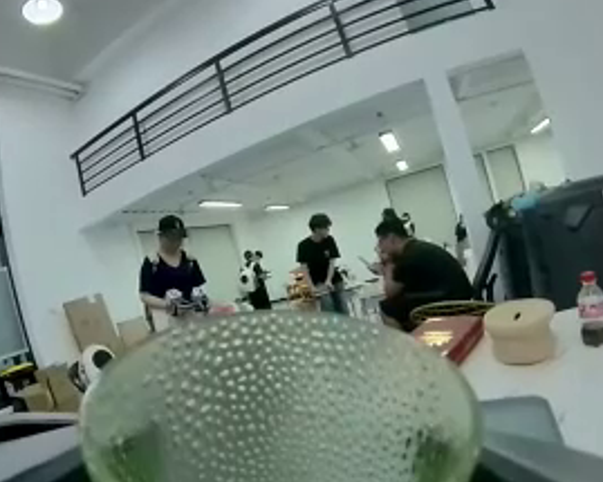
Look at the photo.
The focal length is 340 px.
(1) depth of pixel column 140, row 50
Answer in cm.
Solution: 449.5 centimetres.
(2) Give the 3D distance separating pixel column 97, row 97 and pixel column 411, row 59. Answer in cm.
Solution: 488.3 centimetres.
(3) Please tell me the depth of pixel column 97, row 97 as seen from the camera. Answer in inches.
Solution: 192.9 inches.
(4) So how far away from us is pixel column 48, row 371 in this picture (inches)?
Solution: 138.6 inches.
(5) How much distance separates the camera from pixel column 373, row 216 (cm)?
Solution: 724.9 centimetres.
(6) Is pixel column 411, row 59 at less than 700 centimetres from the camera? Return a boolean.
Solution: True
